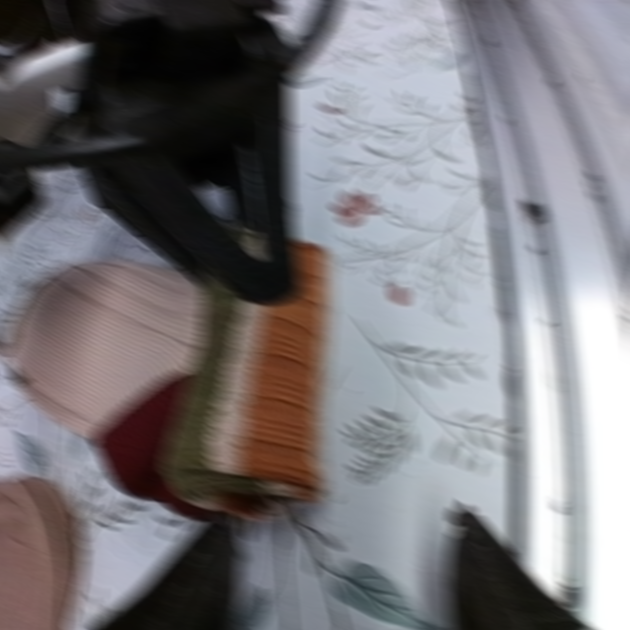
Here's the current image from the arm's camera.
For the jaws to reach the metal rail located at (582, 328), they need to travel 8.0 cm to the right, 2.3 cm up and 5.7 cm forward.
